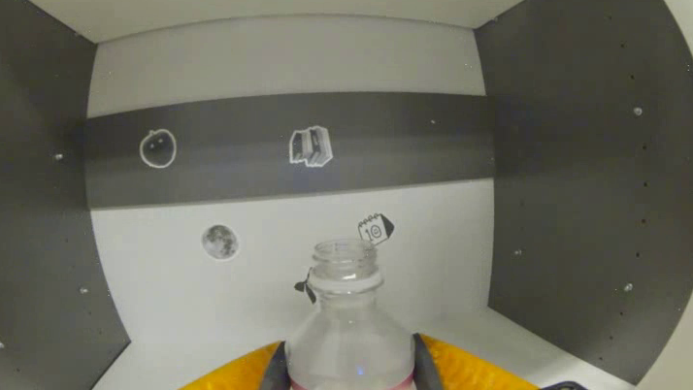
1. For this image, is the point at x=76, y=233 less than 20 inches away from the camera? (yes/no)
yes
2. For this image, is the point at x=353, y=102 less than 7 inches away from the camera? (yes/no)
no
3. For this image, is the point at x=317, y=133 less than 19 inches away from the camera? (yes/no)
yes
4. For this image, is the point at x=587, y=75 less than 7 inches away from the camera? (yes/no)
no
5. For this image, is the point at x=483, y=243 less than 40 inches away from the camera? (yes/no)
yes
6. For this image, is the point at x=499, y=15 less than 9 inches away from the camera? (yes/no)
no
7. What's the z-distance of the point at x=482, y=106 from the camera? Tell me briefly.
Roughly 14.6 inches.
